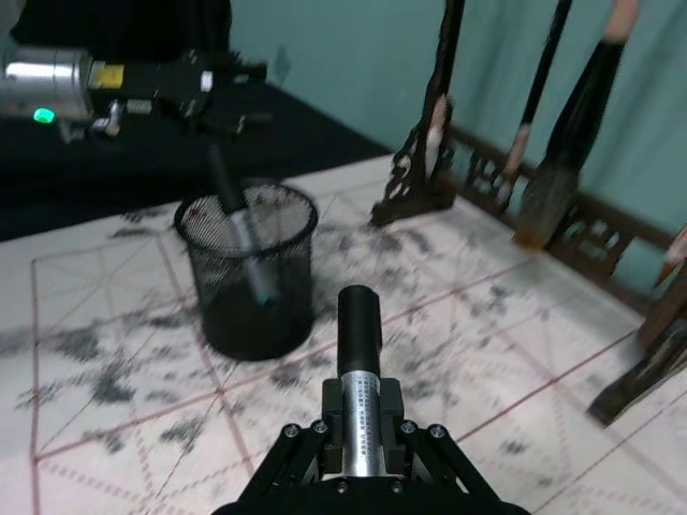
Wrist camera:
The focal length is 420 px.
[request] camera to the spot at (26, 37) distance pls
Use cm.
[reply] around 74.9 cm
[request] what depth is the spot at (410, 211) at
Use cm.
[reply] around 44.3 cm
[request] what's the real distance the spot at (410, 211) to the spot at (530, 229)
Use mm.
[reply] around 161 mm
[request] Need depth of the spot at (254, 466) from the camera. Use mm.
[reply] around 234 mm
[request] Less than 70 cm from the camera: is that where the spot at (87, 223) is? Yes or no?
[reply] yes
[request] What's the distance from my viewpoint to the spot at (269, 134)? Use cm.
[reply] around 62.0 cm
